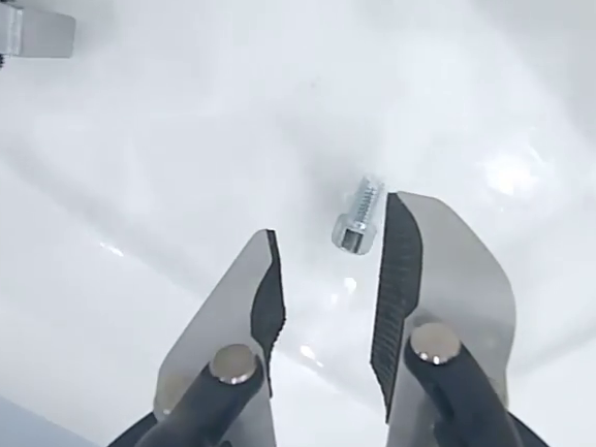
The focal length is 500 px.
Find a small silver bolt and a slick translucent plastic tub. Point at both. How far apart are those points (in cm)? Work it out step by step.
Small silver bolt: at (356, 215), depth ≈ 15.6 cm
Slick translucent plastic tub: at (582, 29), depth ≈ 12.4 cm
Offset across the image ≈ 7.5 cm
Depth offset = 15.6 − 12.4 = 3.2 cm
Total distance = √(offset across the image² + depth offset²) = √(7.5² + 3.2²) = 8.2 cm
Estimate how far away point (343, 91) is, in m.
0.137
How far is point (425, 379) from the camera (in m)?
0.083
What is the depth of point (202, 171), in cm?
15.5
